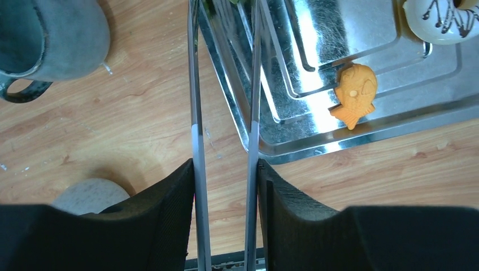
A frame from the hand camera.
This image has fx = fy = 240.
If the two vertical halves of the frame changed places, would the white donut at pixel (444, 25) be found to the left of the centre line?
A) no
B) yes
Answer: B)
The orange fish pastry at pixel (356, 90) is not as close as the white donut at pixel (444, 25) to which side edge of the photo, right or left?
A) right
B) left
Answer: A)
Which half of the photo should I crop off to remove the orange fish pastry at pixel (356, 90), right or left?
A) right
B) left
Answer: A)
